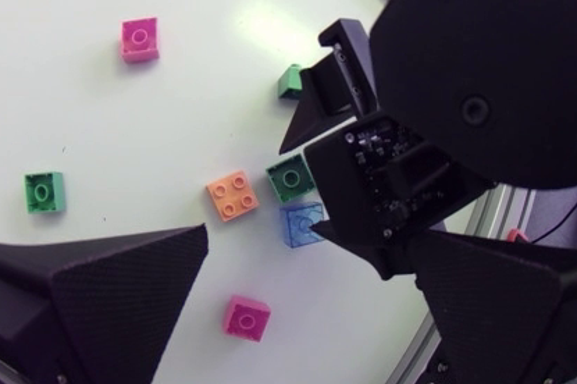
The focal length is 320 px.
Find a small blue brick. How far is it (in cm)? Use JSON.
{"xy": [301, 214], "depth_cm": 25.5}
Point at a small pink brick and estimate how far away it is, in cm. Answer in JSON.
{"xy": [249, 312], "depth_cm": 23.0}
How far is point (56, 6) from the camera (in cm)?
21.8
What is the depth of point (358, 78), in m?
0.171
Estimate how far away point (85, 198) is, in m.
0.216
